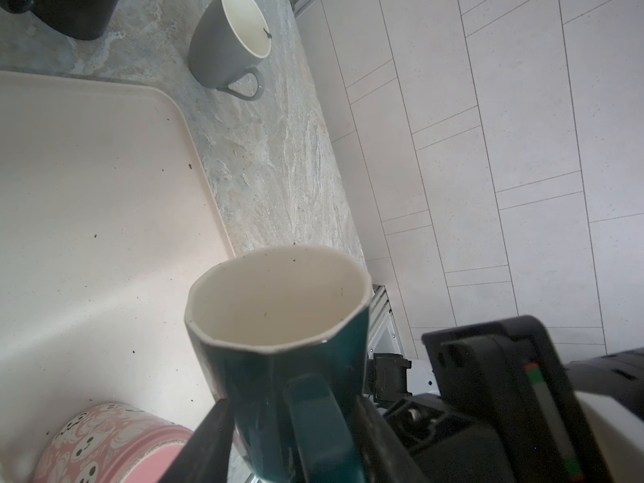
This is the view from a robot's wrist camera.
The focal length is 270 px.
Which is at a greater distance from the camera, the point at column 293, row 55 or the point at column 293, row 202?
the point at column 293, row 55
Which is at a greater distance from the camera, the point at column 552, row 322 or the point at column 0, row 447?
the point at column 552, row 322
Which is at a greater distance from the camera, the point at column 301, row 238 or the point at column 354, row 461?
the point at column 301, row 238
What distance separates the point at column 301, row 238 from the point at column 0, row 447?
442 mm
Distance from the point at column 552, row 322 to the point at column 354, row 461?
813 mm
What is the true 3D distance from the point at column 133, row 383 to the point at column 293, row 55?
657 mm
